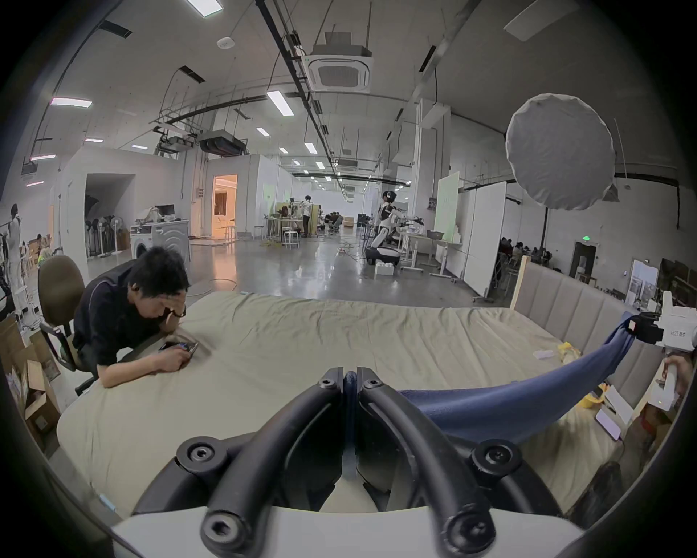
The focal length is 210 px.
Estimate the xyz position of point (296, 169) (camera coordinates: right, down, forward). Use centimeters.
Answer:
(-186.8, -397.0, 661.6)

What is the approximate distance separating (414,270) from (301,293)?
198.6 centimetres

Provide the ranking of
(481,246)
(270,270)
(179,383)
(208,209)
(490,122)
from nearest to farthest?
(179,383) → (270,270) → (481,246) → (490,122) → (208,209)

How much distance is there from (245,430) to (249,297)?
1.941 feet

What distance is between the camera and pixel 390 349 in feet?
2.09

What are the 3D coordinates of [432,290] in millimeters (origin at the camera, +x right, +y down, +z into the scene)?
(1075, 135, 2517)

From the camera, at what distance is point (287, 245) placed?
3764 millimetres

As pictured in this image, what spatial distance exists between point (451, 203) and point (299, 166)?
17.902 feet

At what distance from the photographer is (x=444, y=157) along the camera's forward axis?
192.91 inches

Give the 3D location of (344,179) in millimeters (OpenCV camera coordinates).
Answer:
(-126, -3109, 5937)

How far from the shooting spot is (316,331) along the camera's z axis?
2.232ft

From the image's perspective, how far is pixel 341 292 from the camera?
84.39 inches

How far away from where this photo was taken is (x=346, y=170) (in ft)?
21.66

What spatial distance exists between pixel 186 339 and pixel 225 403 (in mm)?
291

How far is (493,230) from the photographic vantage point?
246.5cm

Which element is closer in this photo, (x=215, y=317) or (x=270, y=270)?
(x=215, y=317)

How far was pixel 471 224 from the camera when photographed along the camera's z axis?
10.506 ft

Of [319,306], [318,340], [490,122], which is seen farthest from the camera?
[490,122]

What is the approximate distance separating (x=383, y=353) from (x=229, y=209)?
735.6cm

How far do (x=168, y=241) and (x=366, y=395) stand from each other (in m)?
2.62

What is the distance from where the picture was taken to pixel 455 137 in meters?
4.80

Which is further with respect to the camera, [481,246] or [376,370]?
[481,246]

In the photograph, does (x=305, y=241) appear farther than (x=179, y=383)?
Yes
